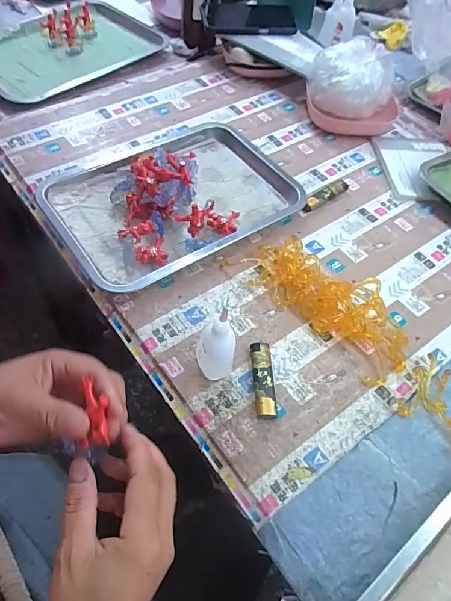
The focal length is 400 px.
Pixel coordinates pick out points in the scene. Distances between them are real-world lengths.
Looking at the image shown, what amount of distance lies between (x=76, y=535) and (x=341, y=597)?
8.35 inches

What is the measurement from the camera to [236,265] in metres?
0.48

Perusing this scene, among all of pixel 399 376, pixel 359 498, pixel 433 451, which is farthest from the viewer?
pixel 399 376

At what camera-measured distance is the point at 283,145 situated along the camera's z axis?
638 mm

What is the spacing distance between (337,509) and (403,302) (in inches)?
10.01

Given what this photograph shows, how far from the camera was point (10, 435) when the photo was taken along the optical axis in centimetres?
28.3

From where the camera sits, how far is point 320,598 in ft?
1.01

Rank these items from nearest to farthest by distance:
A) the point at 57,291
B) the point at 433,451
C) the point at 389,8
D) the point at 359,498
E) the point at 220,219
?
1. the point at 359,498
2. the point at 433,451
3. the point at 220,219
4. the point at 389,8
5. the point at 57,291

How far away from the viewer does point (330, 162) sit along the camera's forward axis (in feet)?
2.05

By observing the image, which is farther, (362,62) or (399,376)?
(362,62)

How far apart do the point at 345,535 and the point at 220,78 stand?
2.324 ft

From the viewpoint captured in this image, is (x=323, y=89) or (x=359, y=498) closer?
(x=359, y=498)

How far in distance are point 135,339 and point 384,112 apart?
1.831 feet

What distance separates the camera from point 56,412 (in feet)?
0.86

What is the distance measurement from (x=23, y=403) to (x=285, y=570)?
0.798ft

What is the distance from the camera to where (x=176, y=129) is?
629mm

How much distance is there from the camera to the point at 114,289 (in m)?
0.42

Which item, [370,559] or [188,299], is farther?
[188,299]

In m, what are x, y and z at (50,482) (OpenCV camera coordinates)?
(-0.214, 0.222, 0.457)

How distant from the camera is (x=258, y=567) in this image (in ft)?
1.66

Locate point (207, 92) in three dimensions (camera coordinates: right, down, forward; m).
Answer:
(-0.035, -0.349, 0.707)

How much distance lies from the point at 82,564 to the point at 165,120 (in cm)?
61.5

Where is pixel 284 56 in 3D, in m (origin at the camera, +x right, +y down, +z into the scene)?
(0.094, -0.405, 0.715)
